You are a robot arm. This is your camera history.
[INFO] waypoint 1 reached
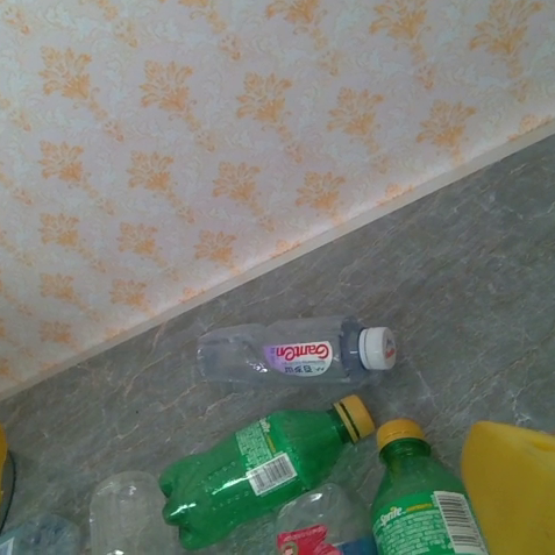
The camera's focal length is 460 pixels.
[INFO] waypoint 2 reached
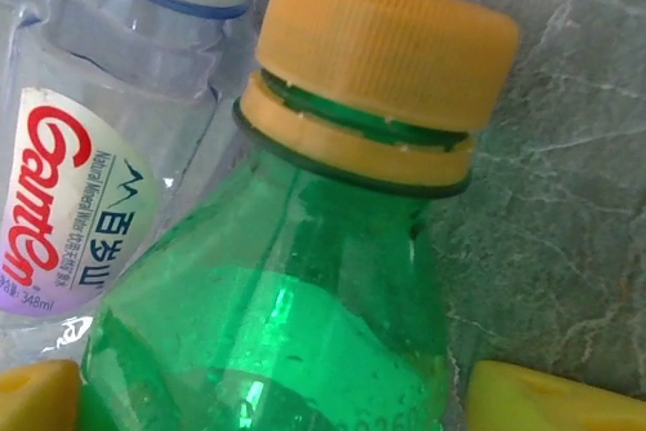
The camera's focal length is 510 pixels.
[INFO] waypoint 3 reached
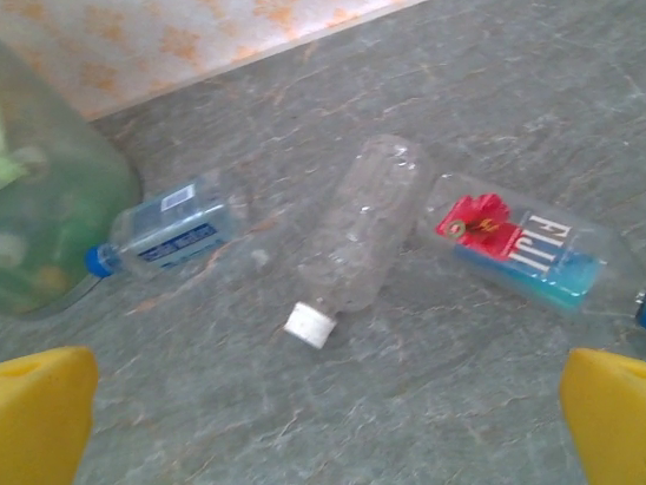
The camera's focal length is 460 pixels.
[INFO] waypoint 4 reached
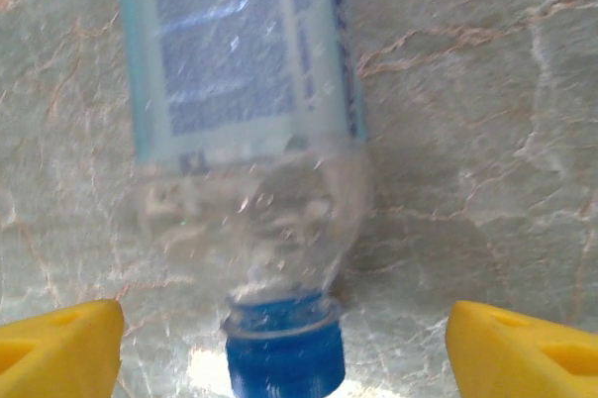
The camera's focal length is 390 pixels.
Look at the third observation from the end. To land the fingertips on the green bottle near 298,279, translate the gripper 0.3cm right, 3.2cm up and 1.1cm back.
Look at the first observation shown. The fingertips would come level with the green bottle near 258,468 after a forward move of 15.0cm.
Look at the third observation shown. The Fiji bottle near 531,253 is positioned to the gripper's right.
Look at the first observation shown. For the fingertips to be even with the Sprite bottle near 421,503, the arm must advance 9.3cm.
